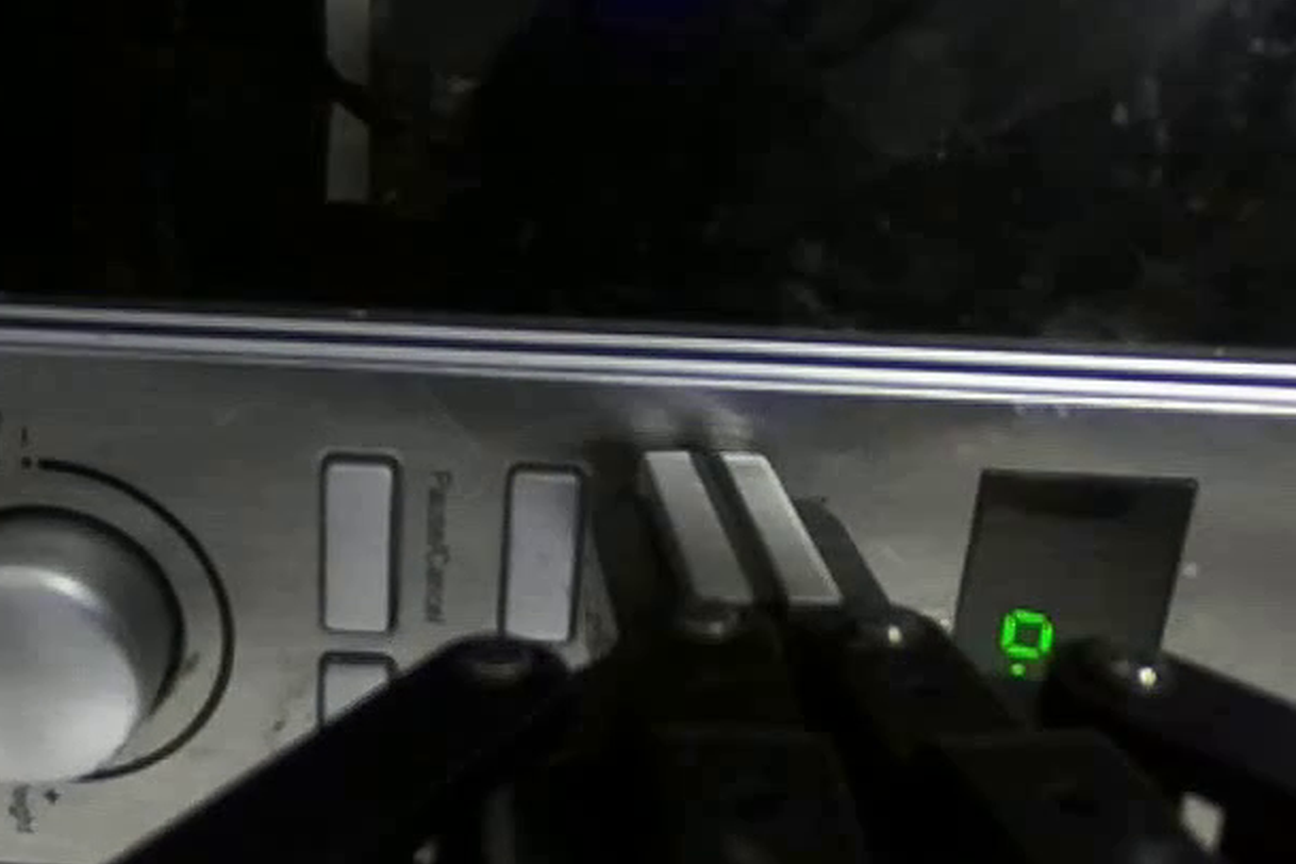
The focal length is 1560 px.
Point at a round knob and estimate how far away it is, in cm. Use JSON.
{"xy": [39, 652], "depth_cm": 18.4}
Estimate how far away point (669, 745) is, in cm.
11.1
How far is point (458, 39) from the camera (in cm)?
16.8
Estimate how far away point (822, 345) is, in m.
0.176
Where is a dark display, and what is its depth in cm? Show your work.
Position in the image: (1075, 543)
Edges: (962, 572), (1175, 582)
Span in pixels = √((1175 − 962)² + (582 − 572)²) = 213 px
Real span ≈ 2.5 cm
Distance from the camera = focal length × real span ÷ span in pixels = 1560 × 2.5 ÷ 213 = 18.3 cm
